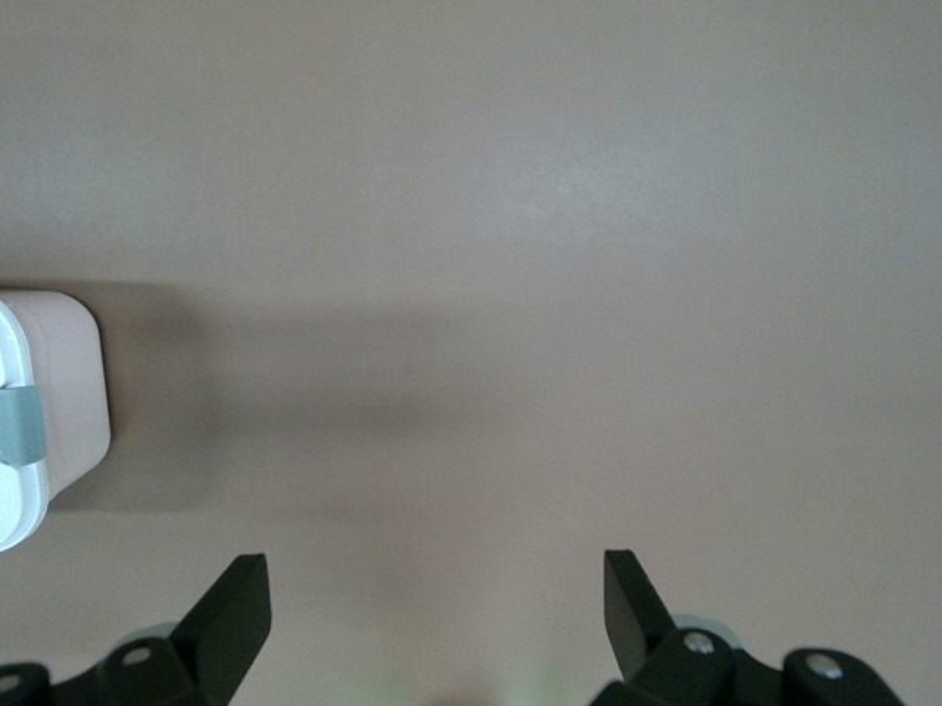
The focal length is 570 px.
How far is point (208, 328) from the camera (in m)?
0.597
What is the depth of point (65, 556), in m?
0.651
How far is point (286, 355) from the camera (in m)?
0.601
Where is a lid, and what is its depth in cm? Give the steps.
Location: (24, 493)
Endpoints: (24, 334), (24, 539)
Apparent size = 539 − 334 = 205 px
Physical size ≈ 17.8 cm
Depth = focal length × physical size / apparent size = 570 × 17.8 / 205 = 49.5 cm
